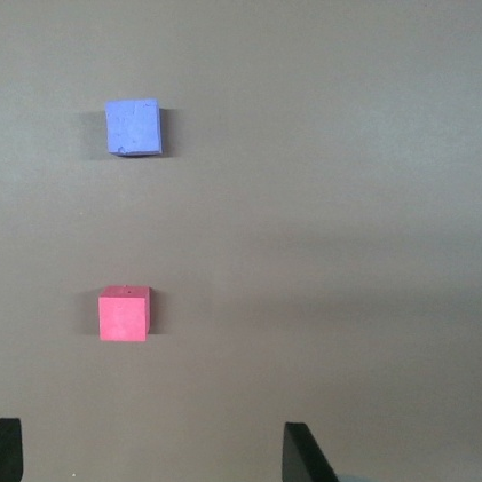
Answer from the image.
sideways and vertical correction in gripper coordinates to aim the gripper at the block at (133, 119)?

Go 4.6 cm left and 21.8 cm up.

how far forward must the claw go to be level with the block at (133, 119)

About 37.6 cm along the axis.

